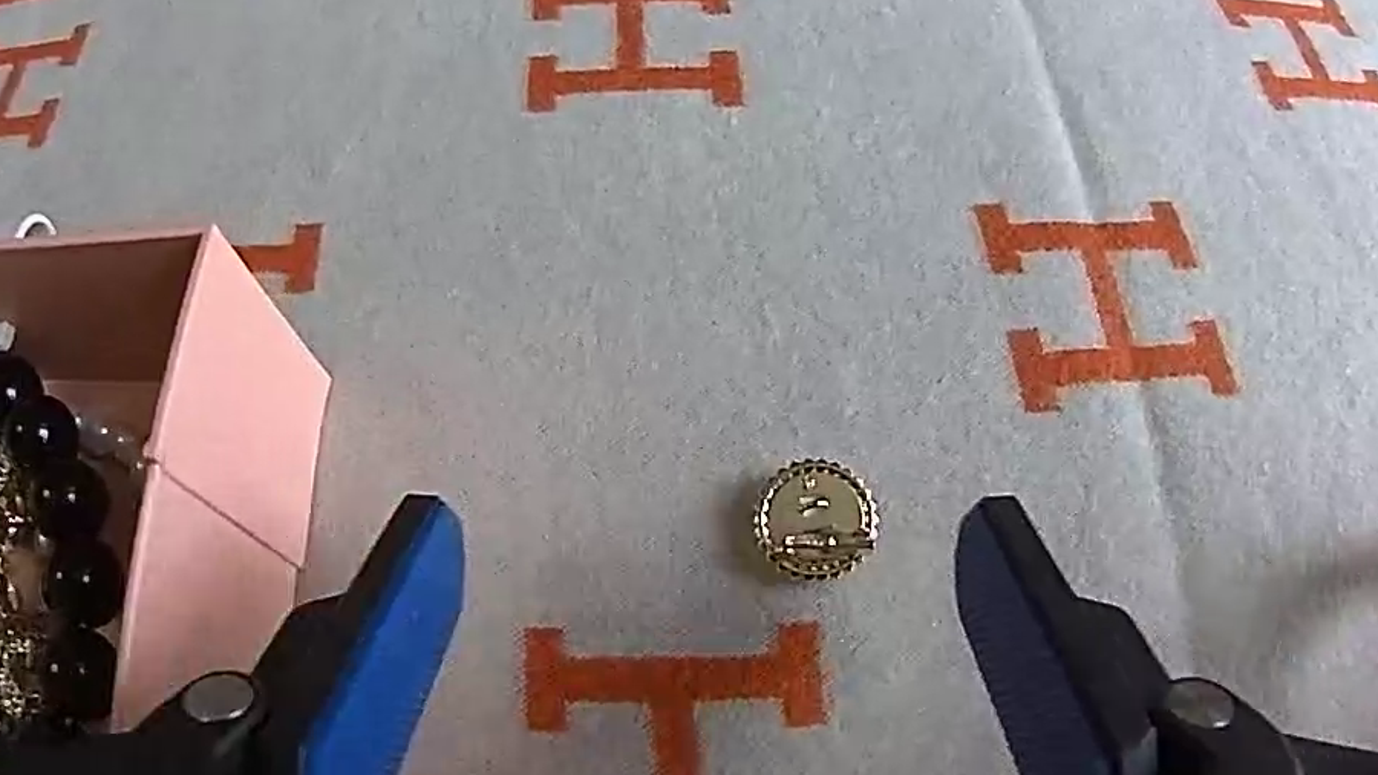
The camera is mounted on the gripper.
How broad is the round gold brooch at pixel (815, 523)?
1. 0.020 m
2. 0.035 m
1. 0.020 m
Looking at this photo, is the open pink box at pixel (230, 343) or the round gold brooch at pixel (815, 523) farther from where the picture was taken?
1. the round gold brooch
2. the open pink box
1. the round gold brooch
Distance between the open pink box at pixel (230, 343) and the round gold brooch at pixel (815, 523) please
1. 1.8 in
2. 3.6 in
2. 3.6 in
